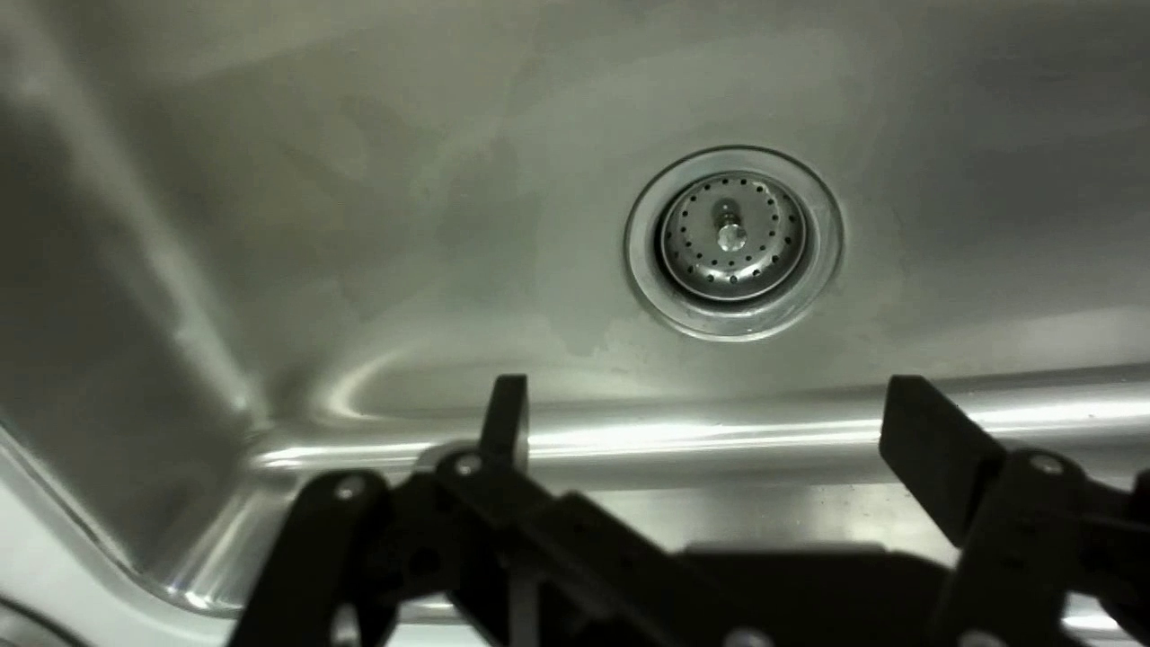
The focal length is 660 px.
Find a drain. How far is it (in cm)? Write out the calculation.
Pixel: (732, 226)
Edges: (626, 243), (841, 243)
Size in the image = 841 − 626 = 215 px
Physical size ≈ 11.4 cm
Distance = focal length × physical size / size in the image = 660 × 11.4 / 215 = 35.0 cm
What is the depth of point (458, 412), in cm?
43.0
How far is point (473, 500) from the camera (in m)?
0.105
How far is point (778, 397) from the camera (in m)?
0.411
